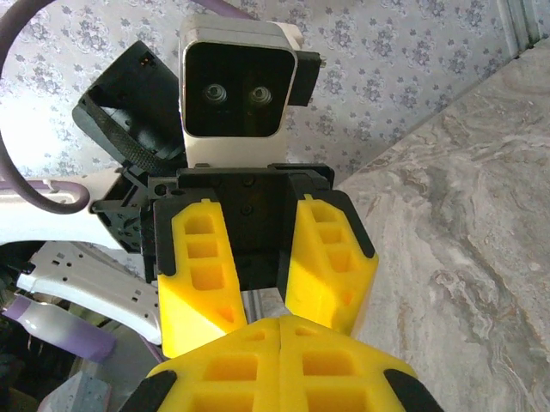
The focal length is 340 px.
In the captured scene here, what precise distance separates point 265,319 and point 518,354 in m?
0.37

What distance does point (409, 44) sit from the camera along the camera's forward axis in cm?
63.1

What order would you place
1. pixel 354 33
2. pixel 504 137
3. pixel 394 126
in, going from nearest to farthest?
pixel 504 137, pixel 354 33, pixel 394 126

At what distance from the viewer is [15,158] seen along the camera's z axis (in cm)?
62.2

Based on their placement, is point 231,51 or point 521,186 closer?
point 231,51

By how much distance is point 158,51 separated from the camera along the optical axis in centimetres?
56.8

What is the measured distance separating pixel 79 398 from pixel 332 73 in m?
0.79

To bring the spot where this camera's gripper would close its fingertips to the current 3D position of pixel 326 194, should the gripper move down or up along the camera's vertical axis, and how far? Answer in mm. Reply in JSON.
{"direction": "up", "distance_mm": 40}

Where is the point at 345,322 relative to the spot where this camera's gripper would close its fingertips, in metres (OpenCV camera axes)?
(0.020, 0.000, 0.009)

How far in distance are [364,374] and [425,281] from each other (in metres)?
0.43

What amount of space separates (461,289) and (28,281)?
508mm

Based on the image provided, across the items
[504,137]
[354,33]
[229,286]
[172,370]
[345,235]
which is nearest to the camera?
[172,370]

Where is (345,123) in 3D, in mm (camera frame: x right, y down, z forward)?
(142, -171, 697)

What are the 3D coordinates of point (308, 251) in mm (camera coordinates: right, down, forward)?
(11, 16, 120)

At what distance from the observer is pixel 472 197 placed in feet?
1.60

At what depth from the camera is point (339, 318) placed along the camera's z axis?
102 mm

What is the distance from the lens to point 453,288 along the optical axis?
1.374 ft

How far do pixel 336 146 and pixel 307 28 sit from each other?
239 mm

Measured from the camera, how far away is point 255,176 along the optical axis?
0.15m

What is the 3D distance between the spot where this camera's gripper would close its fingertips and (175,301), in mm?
31

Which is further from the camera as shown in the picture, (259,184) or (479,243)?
(479,243)

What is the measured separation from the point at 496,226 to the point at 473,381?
0.20m

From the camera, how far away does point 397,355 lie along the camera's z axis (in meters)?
0.41

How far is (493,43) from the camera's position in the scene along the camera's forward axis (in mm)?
652

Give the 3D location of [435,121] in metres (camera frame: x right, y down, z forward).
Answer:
(0.306, -0.163, 0.645)

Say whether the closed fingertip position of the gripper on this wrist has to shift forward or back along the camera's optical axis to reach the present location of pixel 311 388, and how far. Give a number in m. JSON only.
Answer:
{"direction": "back", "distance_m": 0.035}

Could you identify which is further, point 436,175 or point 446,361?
point 436,175
